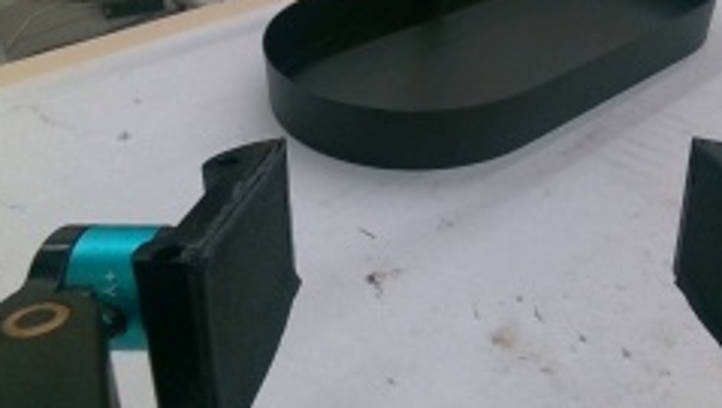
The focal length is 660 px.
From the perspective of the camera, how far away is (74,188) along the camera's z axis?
0.964 ft

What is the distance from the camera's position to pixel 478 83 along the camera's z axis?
1.136 feet

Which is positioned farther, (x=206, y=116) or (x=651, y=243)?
(x=206, y=116)

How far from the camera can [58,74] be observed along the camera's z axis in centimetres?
38.1

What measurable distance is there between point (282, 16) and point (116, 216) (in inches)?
5.53

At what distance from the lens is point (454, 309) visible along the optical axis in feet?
0.731

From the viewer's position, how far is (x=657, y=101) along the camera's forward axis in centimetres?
32.2

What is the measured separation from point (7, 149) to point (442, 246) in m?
0.212

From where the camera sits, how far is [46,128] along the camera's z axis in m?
0.334

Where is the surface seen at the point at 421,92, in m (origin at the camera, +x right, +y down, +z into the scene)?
(0.032, -0.059, 0.341)

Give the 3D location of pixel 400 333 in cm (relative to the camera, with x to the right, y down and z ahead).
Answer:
(1.3, 4.2, 21.7)

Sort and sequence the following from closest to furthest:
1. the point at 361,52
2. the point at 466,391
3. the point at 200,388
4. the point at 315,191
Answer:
the point at 200,388, the point at 466,391, the point at 315,191, the point at 361,52

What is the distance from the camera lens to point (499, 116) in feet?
0.910

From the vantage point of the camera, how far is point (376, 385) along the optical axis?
0.202m

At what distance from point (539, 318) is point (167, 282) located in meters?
0.165

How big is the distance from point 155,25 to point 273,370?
314 mm

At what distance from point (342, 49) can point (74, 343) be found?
333 mm

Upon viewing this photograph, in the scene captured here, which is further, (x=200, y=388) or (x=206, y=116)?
(x=206, y=116)

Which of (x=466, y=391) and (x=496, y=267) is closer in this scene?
(x=466, y=391)

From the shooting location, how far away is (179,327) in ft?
0.253

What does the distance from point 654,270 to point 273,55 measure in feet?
0.701

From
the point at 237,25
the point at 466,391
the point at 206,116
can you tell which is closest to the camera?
the point at 466,391

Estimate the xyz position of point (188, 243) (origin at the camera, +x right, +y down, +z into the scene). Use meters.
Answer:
(-0.019, 0.004, 0.077)
